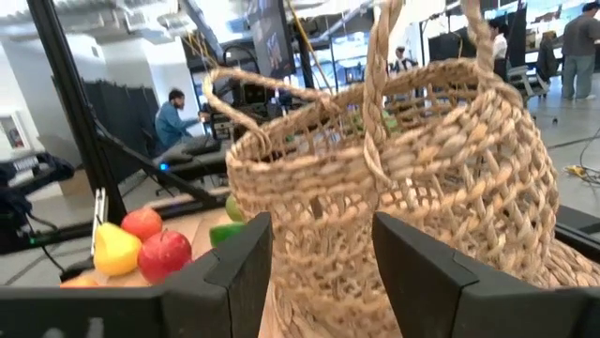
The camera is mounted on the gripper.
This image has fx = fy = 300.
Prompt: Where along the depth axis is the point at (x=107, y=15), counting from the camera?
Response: roughly 458.9 centimetres

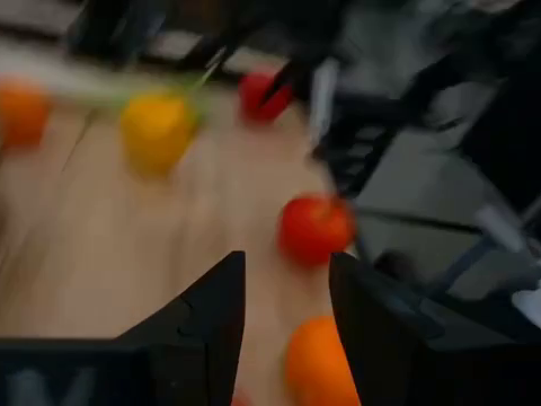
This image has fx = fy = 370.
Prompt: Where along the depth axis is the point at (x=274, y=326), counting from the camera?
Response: roughly 33.4 centimetres

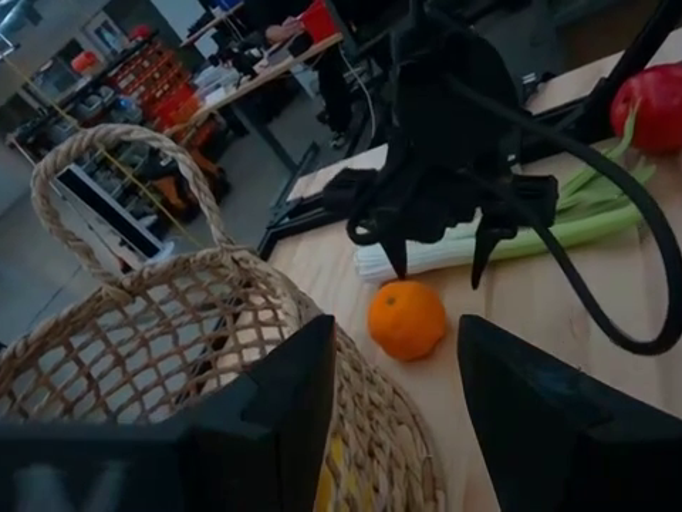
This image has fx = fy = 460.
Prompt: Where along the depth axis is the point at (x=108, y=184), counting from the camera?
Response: roughly 372.7 centimetres

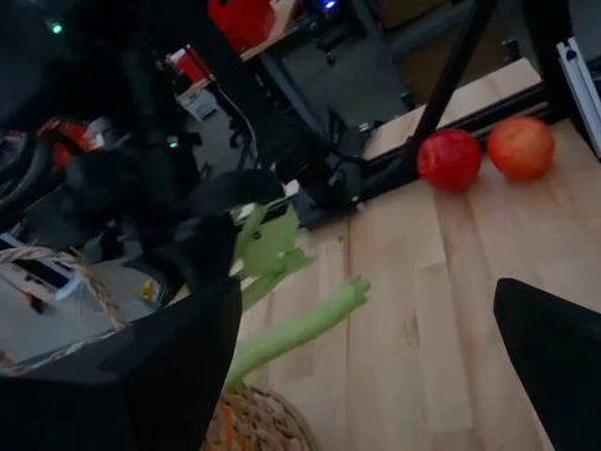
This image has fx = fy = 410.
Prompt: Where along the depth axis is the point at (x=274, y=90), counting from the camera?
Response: roughly 251.9 centimetres

